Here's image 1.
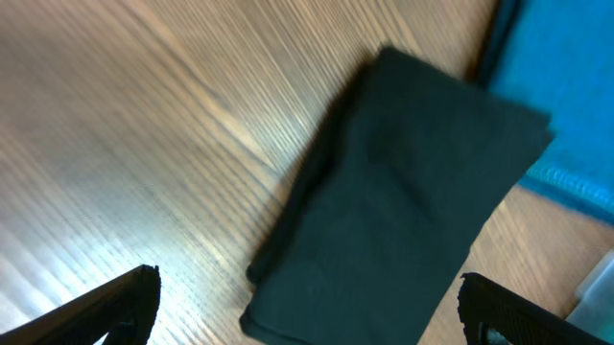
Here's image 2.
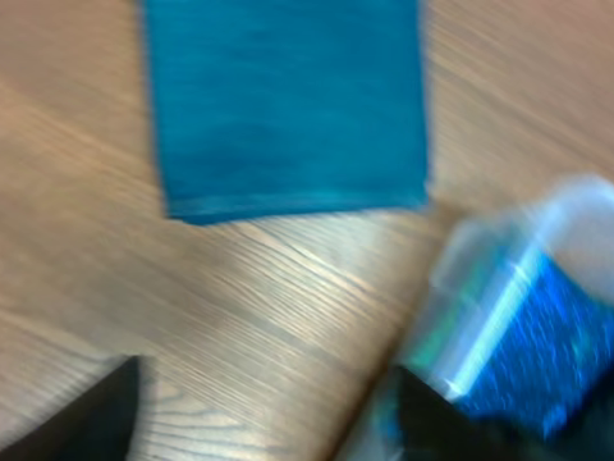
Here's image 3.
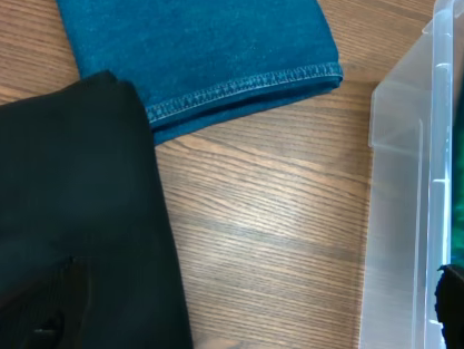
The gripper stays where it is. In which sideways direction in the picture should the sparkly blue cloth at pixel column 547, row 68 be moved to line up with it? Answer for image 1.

Left.

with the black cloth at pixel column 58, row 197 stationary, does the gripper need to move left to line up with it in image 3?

Yes.

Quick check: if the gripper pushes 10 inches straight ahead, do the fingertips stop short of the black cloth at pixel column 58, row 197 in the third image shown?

No.

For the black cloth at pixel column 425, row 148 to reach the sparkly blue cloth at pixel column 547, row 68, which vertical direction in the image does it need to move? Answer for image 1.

Up.

